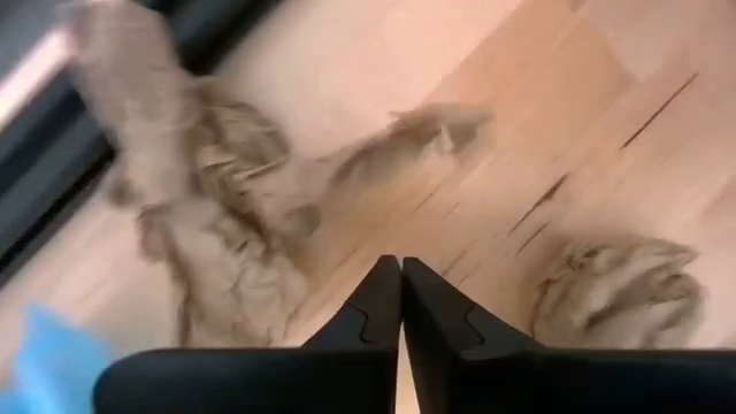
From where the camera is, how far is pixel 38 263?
4.97 inches

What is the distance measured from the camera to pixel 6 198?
117mm

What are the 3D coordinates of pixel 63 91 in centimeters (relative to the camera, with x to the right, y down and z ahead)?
(-9.7, -3.8, 11.7)

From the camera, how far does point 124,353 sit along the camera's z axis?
0.13 metres

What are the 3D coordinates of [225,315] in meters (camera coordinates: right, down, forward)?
(-0.047, 0.034, 0.121)

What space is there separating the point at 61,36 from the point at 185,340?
105 millimetres

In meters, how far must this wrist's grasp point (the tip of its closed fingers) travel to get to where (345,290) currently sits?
0.03

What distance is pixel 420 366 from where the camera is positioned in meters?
0.08

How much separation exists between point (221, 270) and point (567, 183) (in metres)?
0.12

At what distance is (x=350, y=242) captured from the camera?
0.13 m

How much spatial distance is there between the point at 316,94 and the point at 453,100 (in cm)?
4.8

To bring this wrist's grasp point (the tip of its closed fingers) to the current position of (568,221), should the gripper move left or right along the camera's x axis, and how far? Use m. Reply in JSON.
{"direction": "right", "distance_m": 0.060}

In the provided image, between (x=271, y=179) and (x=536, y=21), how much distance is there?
0.11 meters

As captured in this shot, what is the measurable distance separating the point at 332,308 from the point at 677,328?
0.11m

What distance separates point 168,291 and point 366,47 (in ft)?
0.35

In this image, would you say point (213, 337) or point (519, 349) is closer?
point (519, 349)

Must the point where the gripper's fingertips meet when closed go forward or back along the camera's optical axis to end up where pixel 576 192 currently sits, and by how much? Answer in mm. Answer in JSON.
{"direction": "forward", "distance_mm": 21}

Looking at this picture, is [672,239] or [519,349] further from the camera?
[672,239]

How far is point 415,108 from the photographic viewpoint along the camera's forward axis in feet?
0.43

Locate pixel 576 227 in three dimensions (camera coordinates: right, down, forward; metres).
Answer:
(0.073, 0.006, 0.131)

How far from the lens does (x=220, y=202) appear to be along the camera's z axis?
4.73 inches

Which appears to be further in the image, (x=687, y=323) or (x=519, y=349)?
(x=687, y=323)

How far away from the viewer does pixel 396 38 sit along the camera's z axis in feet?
0.42

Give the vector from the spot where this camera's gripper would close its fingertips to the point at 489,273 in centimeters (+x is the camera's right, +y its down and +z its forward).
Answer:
(3.1, 0.3, 2.0)

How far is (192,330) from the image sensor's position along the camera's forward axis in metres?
0.12
